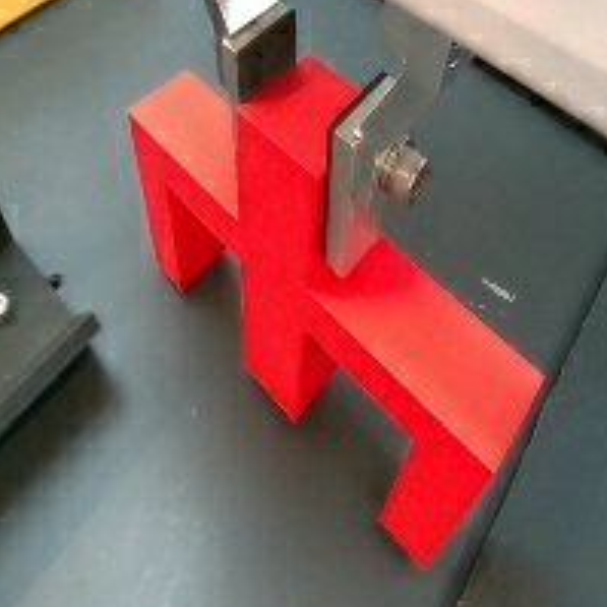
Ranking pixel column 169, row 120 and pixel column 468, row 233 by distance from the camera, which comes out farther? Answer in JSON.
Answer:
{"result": "pixel column 468, row 233"}
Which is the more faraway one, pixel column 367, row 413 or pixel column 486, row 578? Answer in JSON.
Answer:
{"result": "pixel column 367, row 413"}
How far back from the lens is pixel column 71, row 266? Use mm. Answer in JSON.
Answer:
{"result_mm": 229}
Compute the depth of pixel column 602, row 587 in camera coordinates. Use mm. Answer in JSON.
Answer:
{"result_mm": 156}
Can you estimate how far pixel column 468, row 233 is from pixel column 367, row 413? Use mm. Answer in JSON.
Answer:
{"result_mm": 104}
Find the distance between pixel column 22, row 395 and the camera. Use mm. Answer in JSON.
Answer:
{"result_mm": 161}
